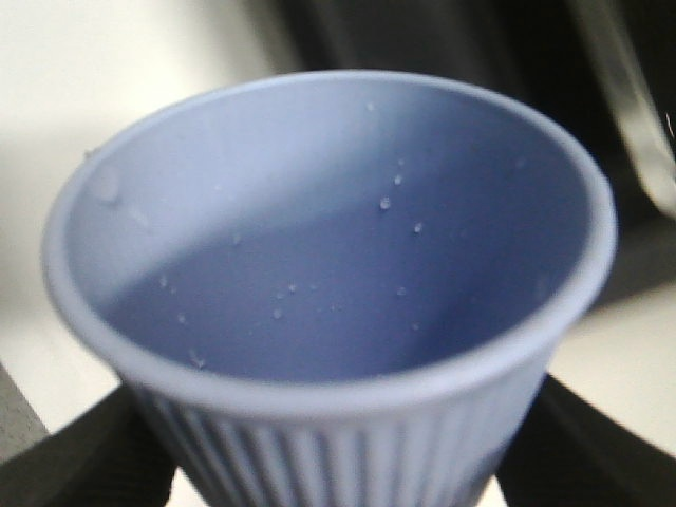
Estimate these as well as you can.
Determine whether pixel column 334, row 27 is located at a distance greater than 60cm from the camera. (yes/no)
no
Determine whether pixel column 90, row 424 is located at a distance greater than 3.3cm from the camera. (yes/no)
yes
Determine whether pixel column 391, row 325 is located at a distance greater than 9cm from the camera. (yes/no)
yes
Determine whether pixel column 327, row 25 is located at a distance greater than 40cm from the camera. (yes/no)
no
Determine whether pixel column 167, row 152 is located at a distance greater than 20cm from the camera. (yes/no)
no
Determine whether pixel column 158, row 288 is located at a distance greater than 24cm from the camera. (yes/no)
no
So how far is pixel column 334, row 27 from pixel column 167, row 152? Roughly is fine.
21cm
Report the depth value at pixel column 614, row 271. Roughly is fine.
30cm
